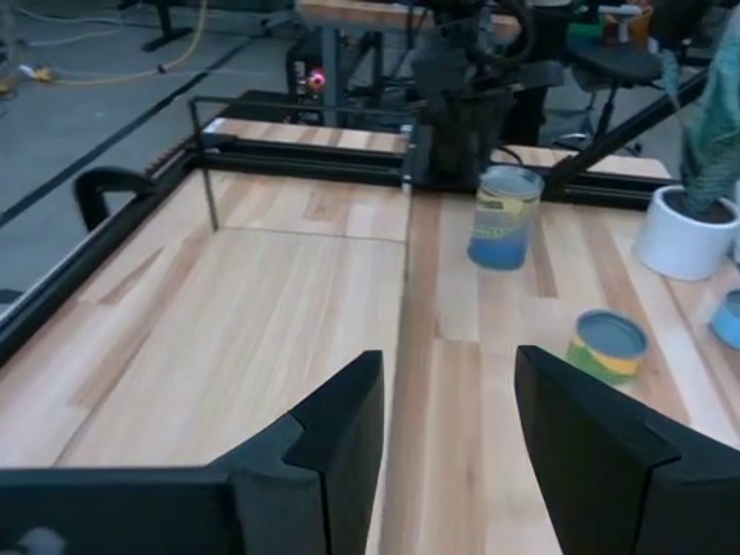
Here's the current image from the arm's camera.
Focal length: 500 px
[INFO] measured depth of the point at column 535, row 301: 20.1 in
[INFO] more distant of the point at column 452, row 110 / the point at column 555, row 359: the point at column 452, row 110
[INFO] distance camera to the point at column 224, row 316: 16.1 in
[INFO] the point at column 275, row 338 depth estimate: 15.4 in
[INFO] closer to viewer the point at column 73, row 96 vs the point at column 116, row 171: the point at column 116, row 171
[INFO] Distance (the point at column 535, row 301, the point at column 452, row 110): 8.3 in
